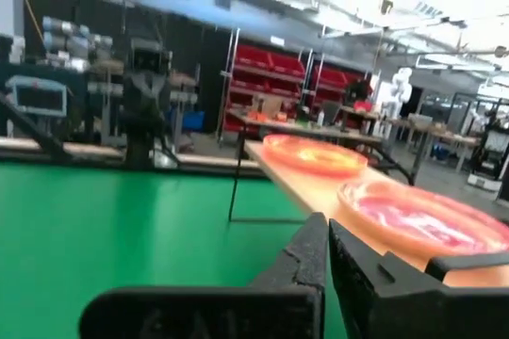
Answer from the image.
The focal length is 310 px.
Along the gripper's pointing direction, the small round plate @ (416, 219) lies ahead of the fingertips by 14 centimetres.
Compared with the fingertips, the small round plate @ (416, 219) sits off to the side by 10 centimetres to the right.
